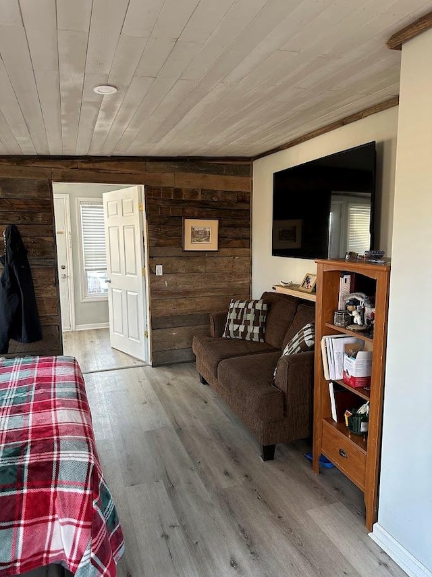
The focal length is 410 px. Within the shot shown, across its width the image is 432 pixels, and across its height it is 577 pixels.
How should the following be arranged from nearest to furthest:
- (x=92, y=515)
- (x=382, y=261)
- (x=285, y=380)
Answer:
(x=92, y=515) < (x=382, y=261) < (x=285, y=380)

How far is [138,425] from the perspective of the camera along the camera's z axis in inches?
130

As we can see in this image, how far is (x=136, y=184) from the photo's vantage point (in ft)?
14.2

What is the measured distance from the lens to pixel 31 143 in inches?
136

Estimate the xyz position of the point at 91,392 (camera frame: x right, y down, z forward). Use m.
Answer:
(-1.22, 1.02, 4.00)

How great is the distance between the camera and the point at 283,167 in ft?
13.1

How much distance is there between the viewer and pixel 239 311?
4133 mm

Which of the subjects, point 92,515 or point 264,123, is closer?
point 92,515

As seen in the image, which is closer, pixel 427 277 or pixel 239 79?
pixel 427 277

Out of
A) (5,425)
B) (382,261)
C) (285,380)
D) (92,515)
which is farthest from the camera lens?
(285,380)

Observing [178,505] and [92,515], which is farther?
[178,505]

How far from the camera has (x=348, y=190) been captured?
2.89 meters

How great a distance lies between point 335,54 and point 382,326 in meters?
1.28

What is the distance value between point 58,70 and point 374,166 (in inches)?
76.5

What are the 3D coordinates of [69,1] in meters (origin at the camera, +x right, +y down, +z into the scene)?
(-0.49, -0.96, 1.36)

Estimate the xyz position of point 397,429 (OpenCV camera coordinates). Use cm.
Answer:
(84, 66, 189)

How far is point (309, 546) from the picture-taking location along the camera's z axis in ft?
6.61

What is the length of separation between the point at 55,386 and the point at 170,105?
5.86 feet

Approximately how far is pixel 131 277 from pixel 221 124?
2291 millimetres

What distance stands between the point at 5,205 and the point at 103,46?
9.09 feet

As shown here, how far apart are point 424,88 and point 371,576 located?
2.11 m

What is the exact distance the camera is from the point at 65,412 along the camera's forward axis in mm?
1799

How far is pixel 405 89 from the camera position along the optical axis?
5.70 feet
